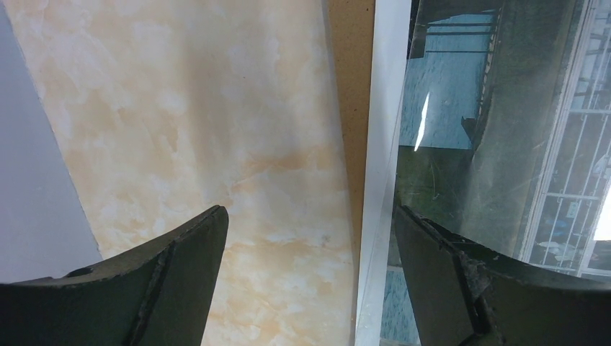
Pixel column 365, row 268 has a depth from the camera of 16.8 centimetres.
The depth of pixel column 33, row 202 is 22.3 centimetres.
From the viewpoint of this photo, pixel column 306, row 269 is 17.9 centimetres away.
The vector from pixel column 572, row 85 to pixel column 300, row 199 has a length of 12.7 centimetres.
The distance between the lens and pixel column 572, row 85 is 12.1 centimetres.
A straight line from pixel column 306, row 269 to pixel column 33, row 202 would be 20.6 centimetres long.
